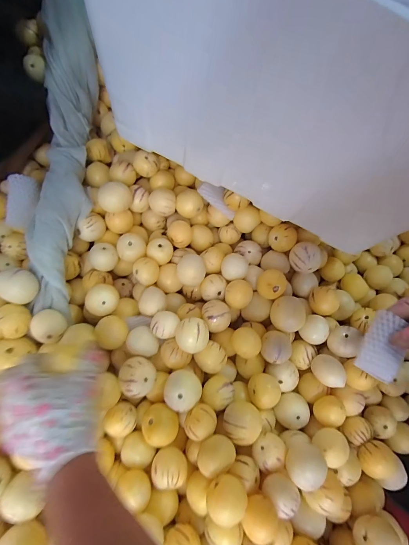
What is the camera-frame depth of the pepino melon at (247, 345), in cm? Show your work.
Edges: (246, 327), (246, 359)
True size parallel to the image plane ≈ 5.0 cm
Size in pixels = 359 - 327 = 32 px
Focal length ≈ 280 px
Distance from the camera = focal length × true size / size in pixels = 280 × 5.0 / 32 = 43.8 cm
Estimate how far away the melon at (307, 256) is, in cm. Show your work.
Edges: (288, 258), (322, 258)
True size parallel to the image plane ≈ 5.9 cm
Size in pixels = 322 - 288 = 34 px
Distance from the camera = focal length × true size / size in pixels = 280 × 5.9 / 34 = 48.6 cm
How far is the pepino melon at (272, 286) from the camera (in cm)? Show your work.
Edges: (256, 284), (287, 284)
True size parallel to the image plane ≈ 5.2 cm
Size in pixels = 287 - 256 = 31 px
Distance from the camera = focal length × true size / size in pixels = 280 × 5.2 / 31 = 47.0 cm
